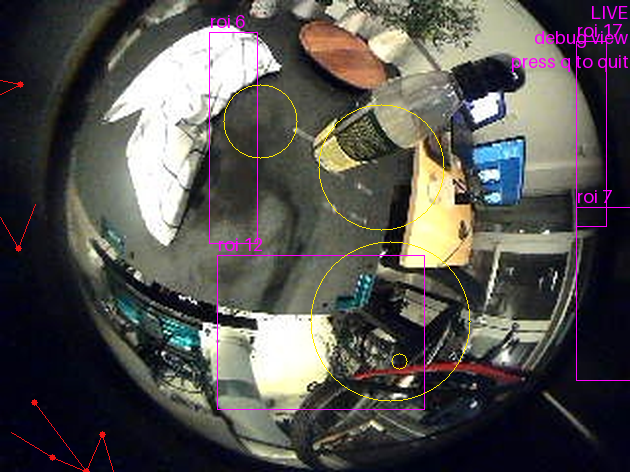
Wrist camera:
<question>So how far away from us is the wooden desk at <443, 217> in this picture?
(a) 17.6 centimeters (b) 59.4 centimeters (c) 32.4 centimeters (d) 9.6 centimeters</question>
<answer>b</answer>
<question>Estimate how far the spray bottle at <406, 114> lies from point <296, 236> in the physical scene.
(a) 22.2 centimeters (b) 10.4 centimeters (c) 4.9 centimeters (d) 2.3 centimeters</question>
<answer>a</answer>
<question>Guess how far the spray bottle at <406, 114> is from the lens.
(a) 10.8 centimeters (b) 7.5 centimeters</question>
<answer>a</answer>
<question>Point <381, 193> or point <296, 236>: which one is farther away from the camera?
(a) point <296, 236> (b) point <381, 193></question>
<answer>b</answer>
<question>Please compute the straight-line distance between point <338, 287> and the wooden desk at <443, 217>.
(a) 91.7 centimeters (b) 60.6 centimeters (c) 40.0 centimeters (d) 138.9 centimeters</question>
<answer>b</answer>
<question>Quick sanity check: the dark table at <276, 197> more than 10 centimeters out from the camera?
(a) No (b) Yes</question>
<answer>b</answer>
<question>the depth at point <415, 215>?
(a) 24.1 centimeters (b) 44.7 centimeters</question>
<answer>b</answer>
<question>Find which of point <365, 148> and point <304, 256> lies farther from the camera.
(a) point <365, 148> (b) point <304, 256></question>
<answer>b</answer>
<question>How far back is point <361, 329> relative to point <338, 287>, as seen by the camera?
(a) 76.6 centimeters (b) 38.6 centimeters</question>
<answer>a</answer>
